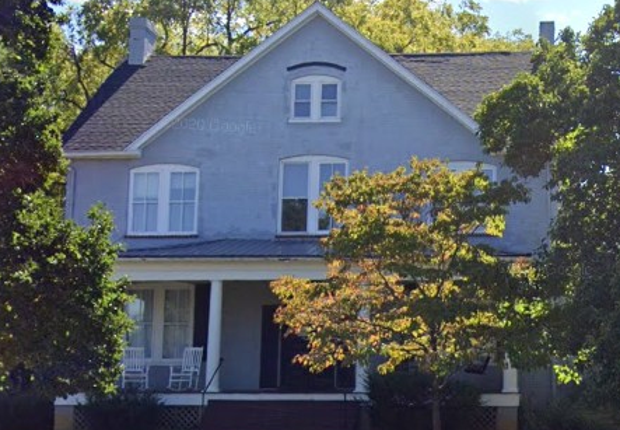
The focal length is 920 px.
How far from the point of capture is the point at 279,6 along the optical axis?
142ft

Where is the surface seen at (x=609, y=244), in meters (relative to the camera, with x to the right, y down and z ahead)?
(4.32, 0.42, 13.31)

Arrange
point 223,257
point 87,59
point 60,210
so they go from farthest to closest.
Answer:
point 87,59, point 223,257, point 60,210

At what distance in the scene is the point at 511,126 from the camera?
1529cm

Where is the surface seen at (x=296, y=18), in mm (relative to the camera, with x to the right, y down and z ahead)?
(-377, -5292, 25079)

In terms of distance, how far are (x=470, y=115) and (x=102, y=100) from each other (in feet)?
36.1

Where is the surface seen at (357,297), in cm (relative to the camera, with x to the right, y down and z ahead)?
(77, 134, 1494)

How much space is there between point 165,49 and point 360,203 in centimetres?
2956

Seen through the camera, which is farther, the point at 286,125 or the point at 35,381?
the point at 286,125

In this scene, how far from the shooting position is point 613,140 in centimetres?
1333

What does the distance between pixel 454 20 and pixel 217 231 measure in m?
25.0

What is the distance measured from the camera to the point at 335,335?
1497 cm

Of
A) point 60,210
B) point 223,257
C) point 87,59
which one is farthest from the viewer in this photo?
point 87,59

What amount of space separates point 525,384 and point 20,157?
15101 millimetres

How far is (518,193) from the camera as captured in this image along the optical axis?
48.8 feet

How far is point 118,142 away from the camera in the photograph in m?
25.3

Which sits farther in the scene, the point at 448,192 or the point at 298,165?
the point at 298,165

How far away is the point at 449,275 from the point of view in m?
14.4

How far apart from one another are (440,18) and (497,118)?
95.0 feet

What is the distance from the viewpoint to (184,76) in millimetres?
28474

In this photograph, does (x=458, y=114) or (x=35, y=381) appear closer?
(x=35, y=381)

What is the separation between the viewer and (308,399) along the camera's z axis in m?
20.9

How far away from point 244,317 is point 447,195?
11012 mm
